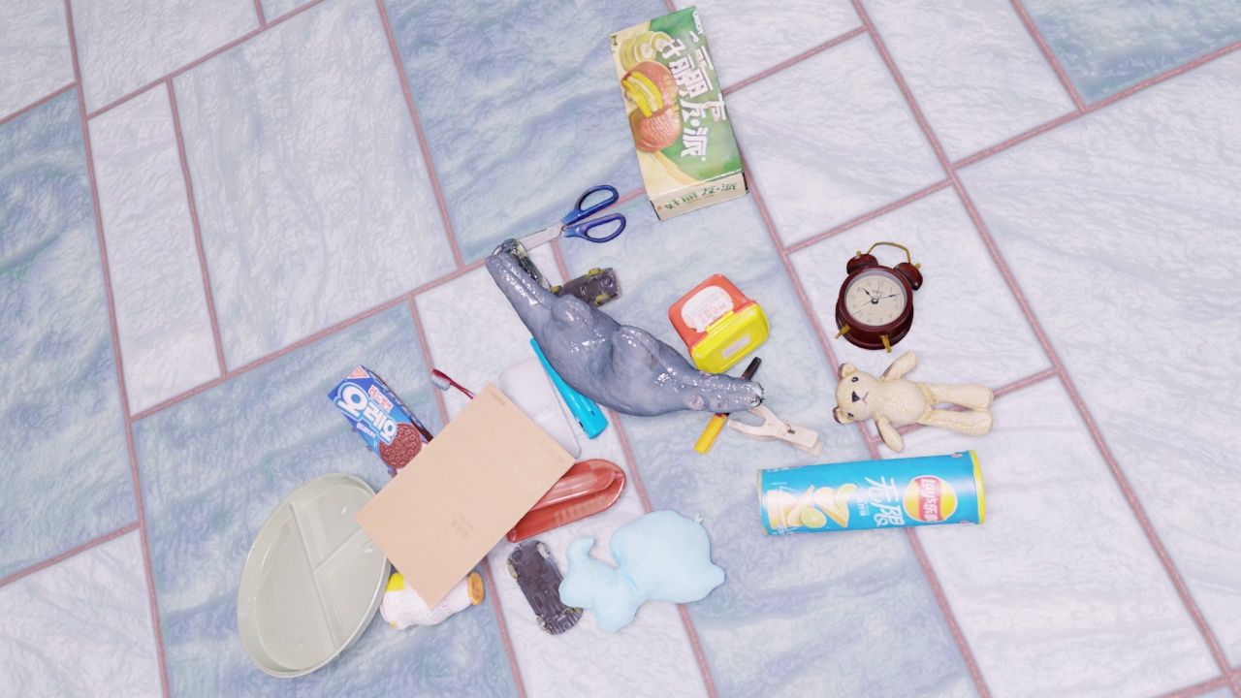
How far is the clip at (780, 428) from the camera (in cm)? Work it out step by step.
Opposite edges: (729, 420), (821, 451)
True size across the view ≈ 10.3 cm
Size in the image = √((821 - 729)² + (451 - 420)²) = 97 px
Focal length ≈ 890 px
Distance from the camera = focal length · true size / size in the image = 890 · 10.3 / 97 = 94.5 cm
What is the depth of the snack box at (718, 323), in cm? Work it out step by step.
Opposite edges: (690, 358), (759, 306)
True size across the view ≈ 9.4 cm
Size in the image = √((759 - 690)² + (358 - 306)²) = 86 px
Distance from the camera = focal length · true size / size in the image = 890 · 9.4 / 86 = 97.3 cm
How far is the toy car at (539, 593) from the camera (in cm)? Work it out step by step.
Opposite edges: (519, 544), (567, 630)
True size across the view ≈ 10.7 cm
Size in the image = √((567 - 519)² + (630 - 544)²) = 98 px
Distance from the camera = focal length · true size / size in the image = 890 · 10.7 / 98 = 97.2 cm
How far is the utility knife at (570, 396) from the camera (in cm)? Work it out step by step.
Opposite edges: (530, 338), (599, 435)
True size across the view ≈ 13.7 cm
Size in the image = √((599 - 530)² + (435 - 338)²) = 119 px
Distance from the camera = focal length · true size / size in the image = 890 · 13.7 / 119 = 102.5 cm
